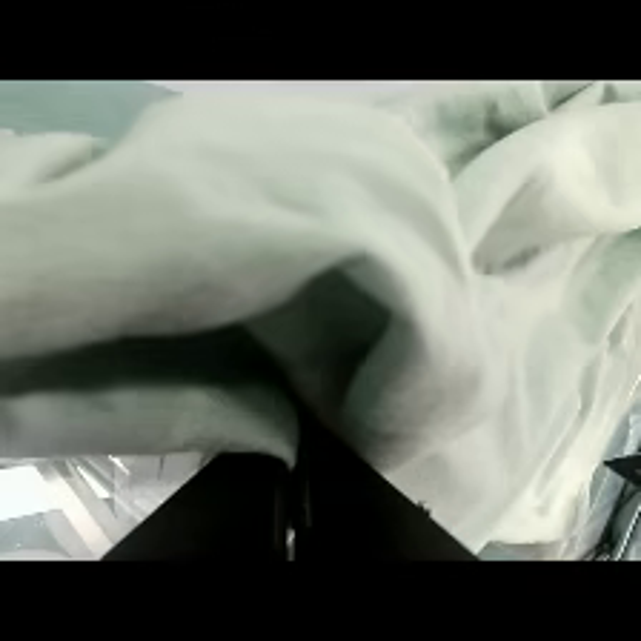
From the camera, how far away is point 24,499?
0.484ft

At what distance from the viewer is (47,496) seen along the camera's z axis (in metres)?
0.152
